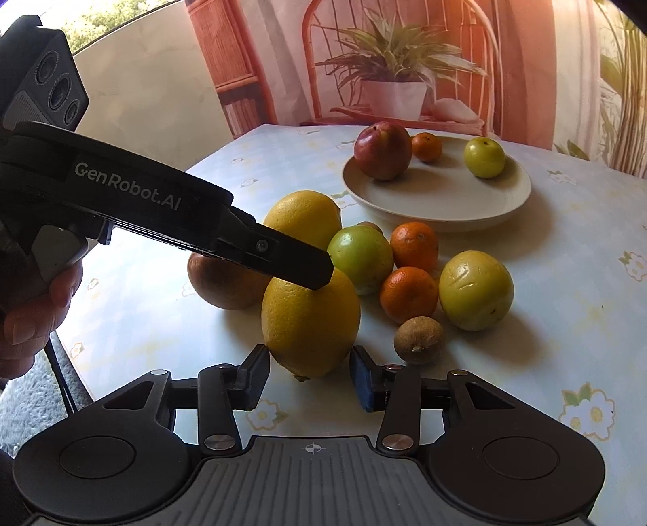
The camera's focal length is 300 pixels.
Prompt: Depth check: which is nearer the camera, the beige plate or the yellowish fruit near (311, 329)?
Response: The yellowish fruit

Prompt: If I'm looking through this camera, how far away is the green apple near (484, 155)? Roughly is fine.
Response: 26 centimeters

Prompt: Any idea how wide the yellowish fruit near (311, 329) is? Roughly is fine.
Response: 4 centimeters

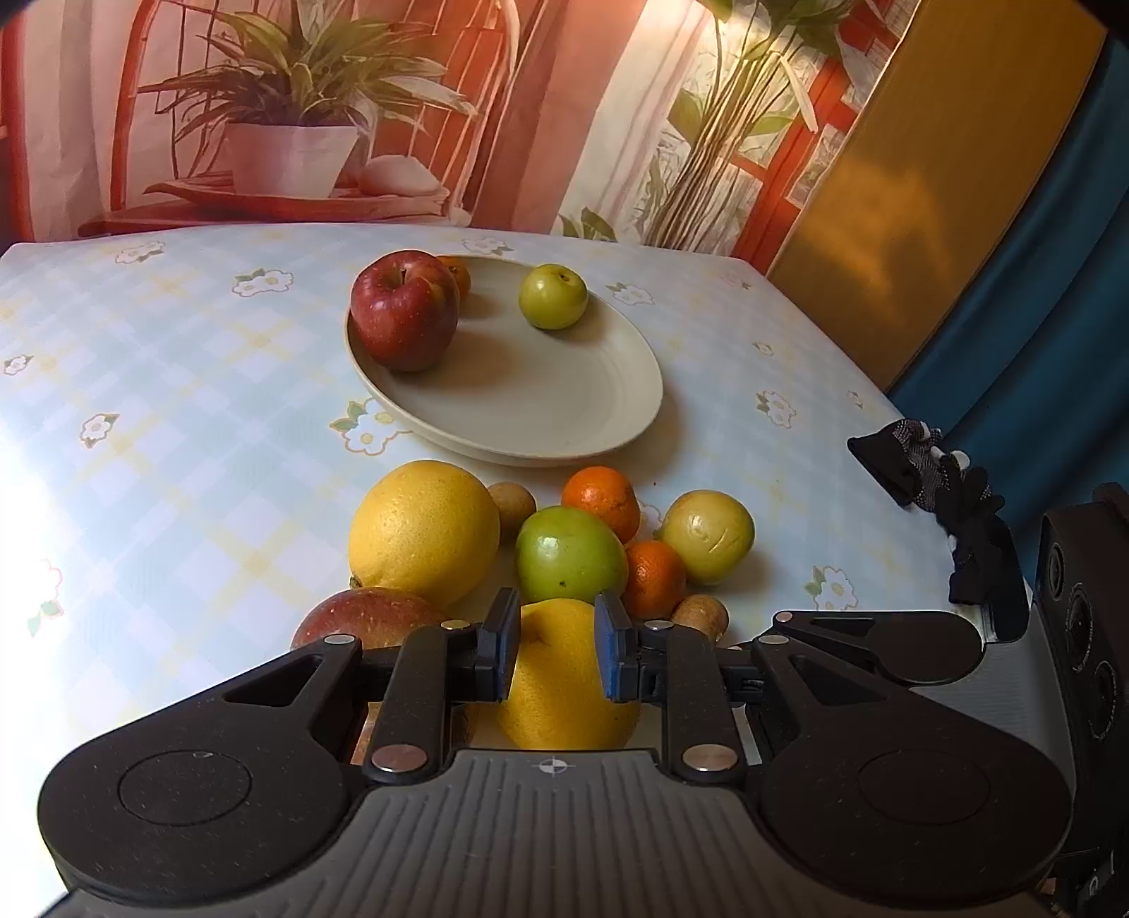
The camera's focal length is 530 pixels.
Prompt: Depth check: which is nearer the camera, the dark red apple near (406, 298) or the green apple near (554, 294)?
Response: The dark red apple

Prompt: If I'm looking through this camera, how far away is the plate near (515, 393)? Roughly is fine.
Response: 31 centimeters

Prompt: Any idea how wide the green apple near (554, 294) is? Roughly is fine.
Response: 5 centimeters

